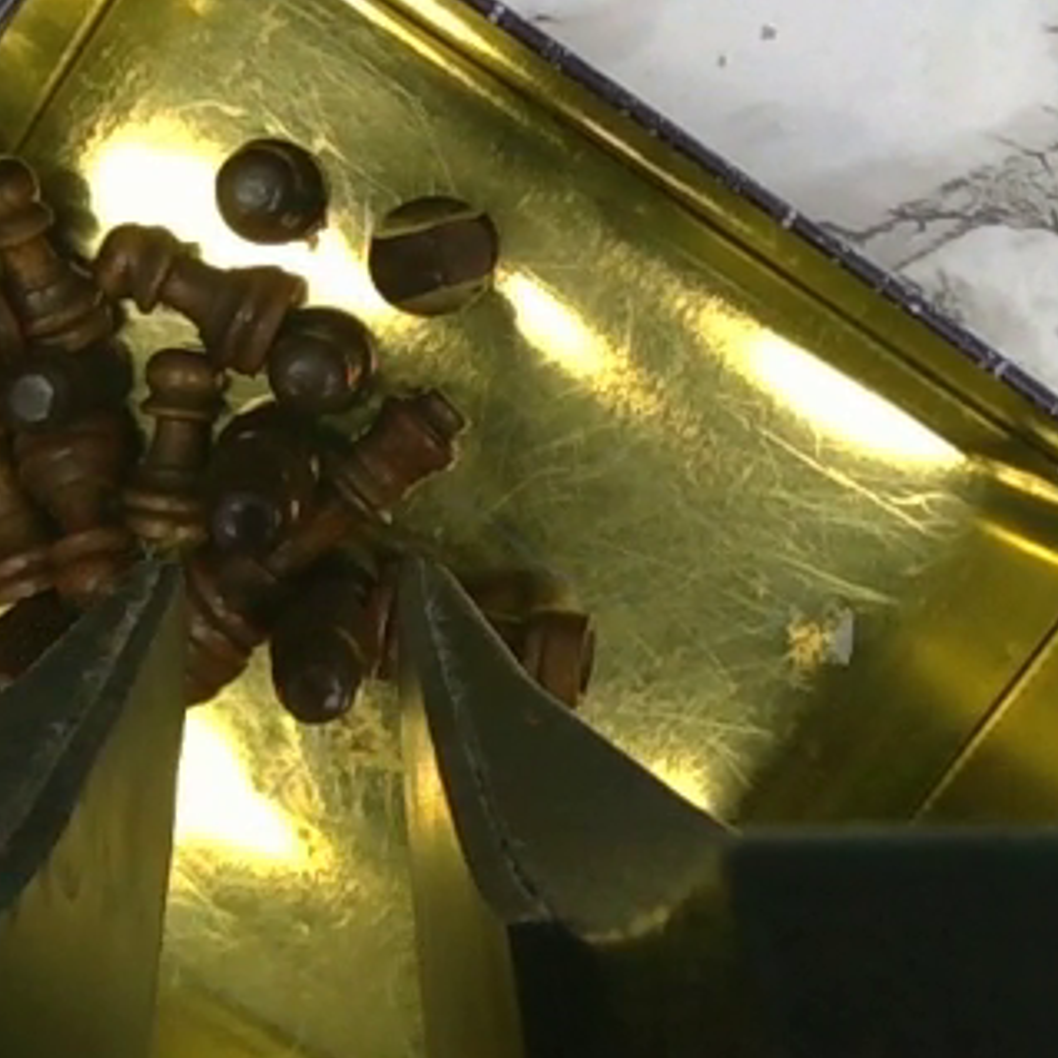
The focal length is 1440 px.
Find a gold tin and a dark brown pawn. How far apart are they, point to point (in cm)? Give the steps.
Gold tin: pixel (946, 628), depth ≈ 21.7 cm
Dark brown pawn: pixel (154, 276), depth ≈ 19.6 cm
Difference across the image ≈ 12.7 cm
Depth difference = 21.7 - 19.6 = 2.1 cm
Straight-line distance = sqrt(difference across the image^2 + depth difference^2) = sqrt(12.7^2 + 2.1^2) = 12.9 cm
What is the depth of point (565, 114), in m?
0.208
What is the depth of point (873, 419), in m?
0.214
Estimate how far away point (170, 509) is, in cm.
20.0
